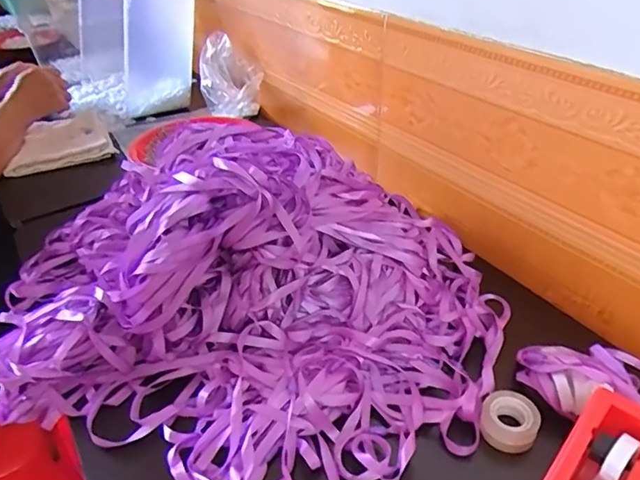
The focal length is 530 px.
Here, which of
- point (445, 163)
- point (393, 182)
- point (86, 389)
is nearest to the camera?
point (86, 389)

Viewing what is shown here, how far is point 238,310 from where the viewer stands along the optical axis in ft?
1.759

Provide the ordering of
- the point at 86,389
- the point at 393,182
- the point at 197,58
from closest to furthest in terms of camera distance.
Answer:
1. the point at 86,389
2. the point at 393,182
3. the point at 197,58

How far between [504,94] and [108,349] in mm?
507

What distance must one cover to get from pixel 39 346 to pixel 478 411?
43.4 centimetres

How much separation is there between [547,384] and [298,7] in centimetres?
69.4

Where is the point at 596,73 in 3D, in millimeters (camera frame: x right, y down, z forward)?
(260, -156, 502)

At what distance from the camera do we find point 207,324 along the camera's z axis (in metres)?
0.528

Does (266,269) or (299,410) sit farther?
(266,269)

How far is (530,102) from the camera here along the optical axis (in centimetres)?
57.5

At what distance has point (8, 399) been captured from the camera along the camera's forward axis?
54.0 centimetres

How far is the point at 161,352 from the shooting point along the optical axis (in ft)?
1.726

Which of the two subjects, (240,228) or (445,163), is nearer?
(240,228)

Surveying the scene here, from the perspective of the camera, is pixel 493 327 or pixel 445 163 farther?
pixel 445 163

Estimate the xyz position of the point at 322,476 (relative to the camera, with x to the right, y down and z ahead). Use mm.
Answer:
(2, 202, 457)

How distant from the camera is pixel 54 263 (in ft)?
2.312

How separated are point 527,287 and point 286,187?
1.061 ft

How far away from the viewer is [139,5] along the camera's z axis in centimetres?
97.6

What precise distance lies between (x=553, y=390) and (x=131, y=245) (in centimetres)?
42.4

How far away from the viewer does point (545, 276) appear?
2.081 ft

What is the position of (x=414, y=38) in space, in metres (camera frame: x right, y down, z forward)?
(0.123, -0.262, 0.693)

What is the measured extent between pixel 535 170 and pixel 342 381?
32.1cm

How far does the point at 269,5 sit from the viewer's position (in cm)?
97.8
